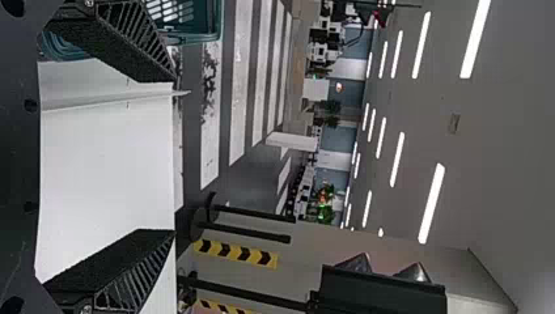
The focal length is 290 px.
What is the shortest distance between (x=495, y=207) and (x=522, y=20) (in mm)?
1754

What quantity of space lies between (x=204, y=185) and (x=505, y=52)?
10.567 ft

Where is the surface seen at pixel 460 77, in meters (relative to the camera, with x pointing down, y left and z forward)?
(-1.030, -2.406, 3.714)

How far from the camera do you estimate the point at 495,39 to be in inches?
118.24

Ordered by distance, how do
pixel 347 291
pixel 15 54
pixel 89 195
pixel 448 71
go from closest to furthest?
1. pixel 15 54
2. pixel 89 195
3. pixel 347 291
4. pixel 448 71

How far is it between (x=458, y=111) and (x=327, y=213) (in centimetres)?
746.7

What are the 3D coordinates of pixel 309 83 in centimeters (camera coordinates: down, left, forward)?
(-217.2, -95.1, 847.4)

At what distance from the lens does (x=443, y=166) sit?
383.9 centimetres

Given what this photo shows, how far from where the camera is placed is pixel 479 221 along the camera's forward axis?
9.216ft

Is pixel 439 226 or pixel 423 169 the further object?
pixel 423 169

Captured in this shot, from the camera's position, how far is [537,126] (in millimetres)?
2233

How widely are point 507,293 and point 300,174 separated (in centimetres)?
1013.2

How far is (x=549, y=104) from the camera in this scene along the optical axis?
2.15 m

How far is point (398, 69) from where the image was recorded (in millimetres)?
7468

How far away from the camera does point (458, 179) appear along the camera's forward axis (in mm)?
3347

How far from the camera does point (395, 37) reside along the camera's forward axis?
8286 mm

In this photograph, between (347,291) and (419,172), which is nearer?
(347,291)

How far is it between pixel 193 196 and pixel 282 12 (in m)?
3.76

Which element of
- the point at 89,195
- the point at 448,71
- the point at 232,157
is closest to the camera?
the point at 89,195

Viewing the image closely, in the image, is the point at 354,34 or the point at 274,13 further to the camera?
the point at 354,34

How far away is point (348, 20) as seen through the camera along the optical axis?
1051.5 cm

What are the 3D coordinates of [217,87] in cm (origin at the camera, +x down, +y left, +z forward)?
(-65.5, 56.8, 269.8)

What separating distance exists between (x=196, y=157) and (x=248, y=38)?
1675 millimetres
